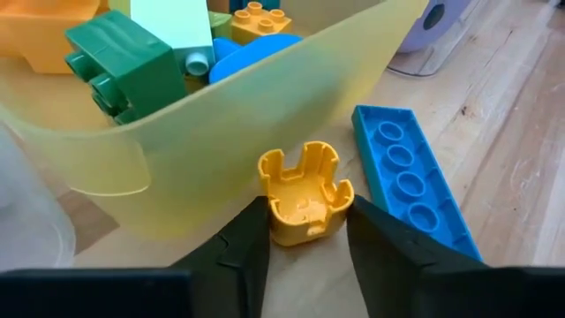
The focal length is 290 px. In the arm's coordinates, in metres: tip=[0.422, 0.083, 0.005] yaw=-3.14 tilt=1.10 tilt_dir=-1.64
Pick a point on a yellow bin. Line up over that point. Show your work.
Yellow bin: pixel (238, 132)
Where the gripper would land: (310, 211)
Offset right in the image: about -0.029 m
Offset up in the image: about 0.005 m
Image right, in the arm's axes = (cos(yaw), sin(yaw)) = (cos(-3.14), sin(-3.14)) = (-1.000, -0.002)
Image up, in the arm's axes = (-sin(yaw), cos(yaw)) = (0.002, -1.000)
Move = offset right * image right + offset up * image up = -0.029 * (-1.000, -0.002) + 0.005 * (0.002, -1.000) = (0.029, -0.005) m
Goal = tip + move = (0.422, 0.083) + (0.029, -0.005) = (0.451, 0.078) m
Distance to move = sqrt(0.029^2 + (-0.005)^2) = 0.029 m
Lined up before moving (within 0.02 m)? 0.029 >= 0.02, so no
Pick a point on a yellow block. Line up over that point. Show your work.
Yellow block: pixel (305, 192)
Where the gripper would land: (310, 211)
Offset right in the image: about -0.002 m
Offset up in the image: about 0.006 m
Image right, in the arm's axes = (cos(yaw), sin(yaw)) = (cos(-3.14), sin(-3.14)) = (-1.000, -0.002)
Image up, in the arm's axes = (-sin(yaw), cos(yaw)) = (0.002, -1.000)
Move = offset right * image right + offset up * image up = -0.002 * (-1.000, -0.002) + 0.006 * (0.002, -1.000) = (0.002, -0.006) m
Goal = tip + move = (0.422, 0.083) + (0.002, -0.006) = (0.424, 0.077) m
Distance to move = sqrt(0.002^2 + (-0.006)^2) = 0.006 m
Lined up before moving (within 0.02 m)? 0.006 < 0.02, so yes
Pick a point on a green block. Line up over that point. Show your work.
Green block: pixel (119, 54)
Where the gripper would land: (310, 211)
Offset right in the image: about -0.067 m
Offset up in the image: about 0.022 m
Image right, in the arm's axes = (cos(yaw), sin(yaw)) = (cos(-3.14), sin(-3.14)) = (-1.000, -0.002)
Image up, in the arm's axes = (-sin(yaw), cos(yaw)) = (0.002, -1.000)
Move = offset right * image right + offset up * image up = -0.067 * (-1.000, -0.002) + 0.022 * (0.002, -1.000) = (0.067, -0.022) m
Goal = tip + move = (0.422, 0.083) + (0.067, -0.022) = (0.489, 0.061) m
Distance to move = sqrt(0.067^2 + (-0.022)^2) = 0.071 m
Lined up before moving (within 0.02 m)? 0.071 >= 0.02, so no
